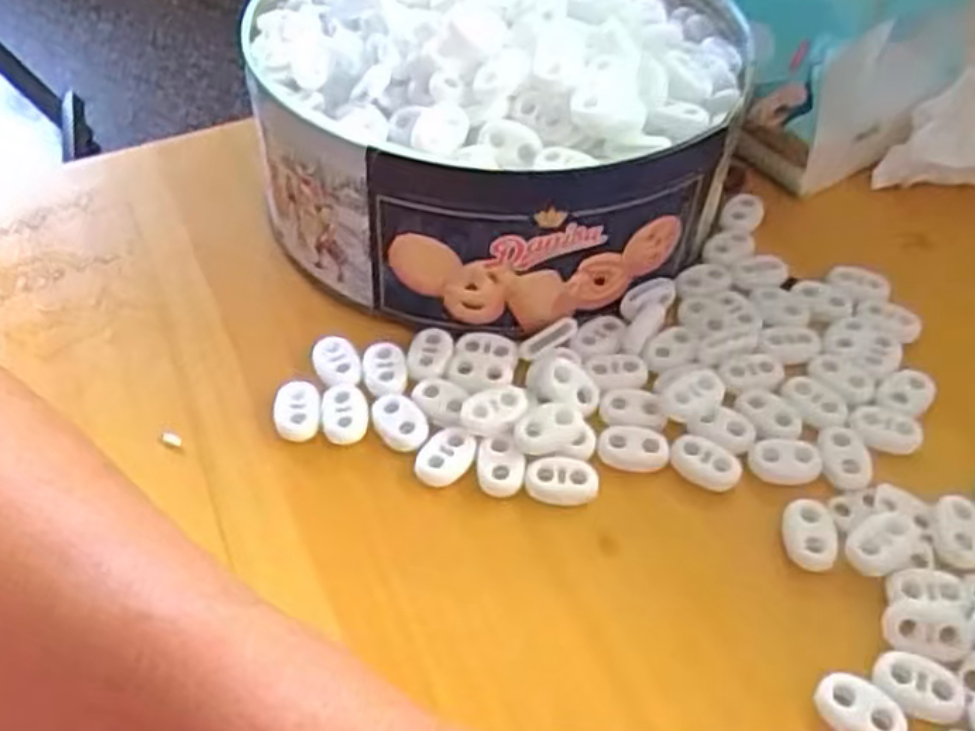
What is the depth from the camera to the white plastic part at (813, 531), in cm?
29.4
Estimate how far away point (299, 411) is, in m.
0.33
